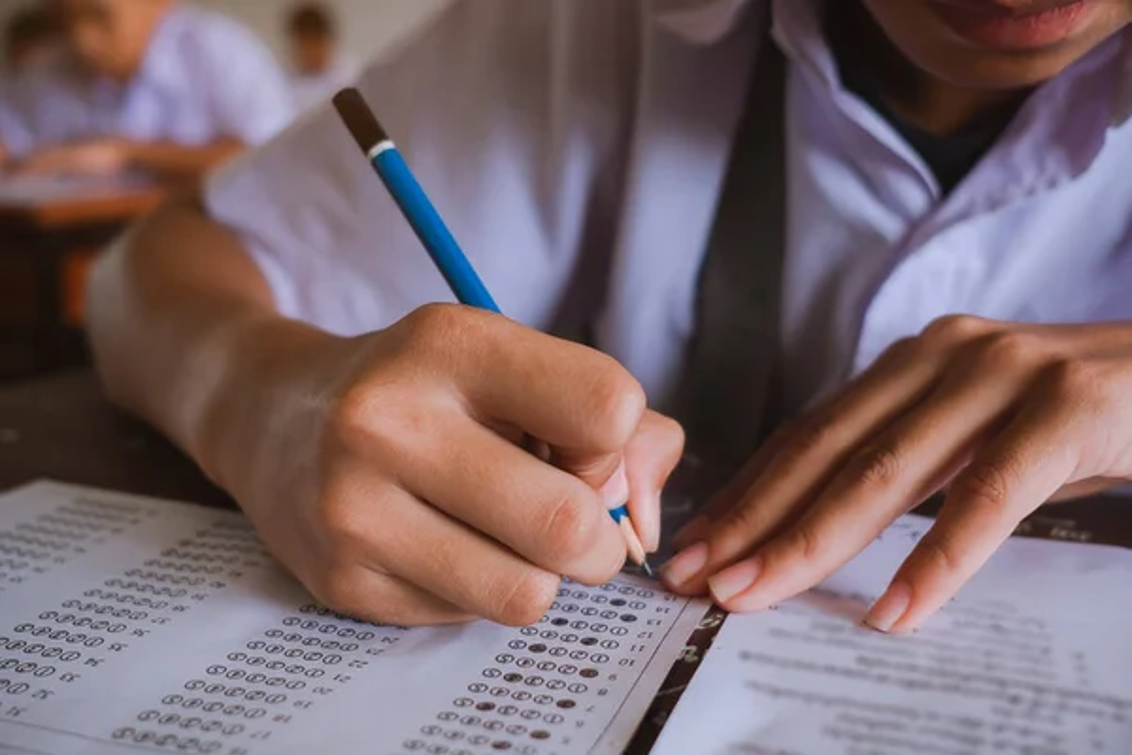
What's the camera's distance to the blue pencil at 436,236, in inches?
16.9 in
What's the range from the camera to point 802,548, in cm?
42.3 cm
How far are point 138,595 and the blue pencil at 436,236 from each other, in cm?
11.8 cm
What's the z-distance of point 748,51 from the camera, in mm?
564 mm
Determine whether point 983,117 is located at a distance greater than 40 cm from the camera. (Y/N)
Y
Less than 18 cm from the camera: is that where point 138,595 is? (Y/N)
N
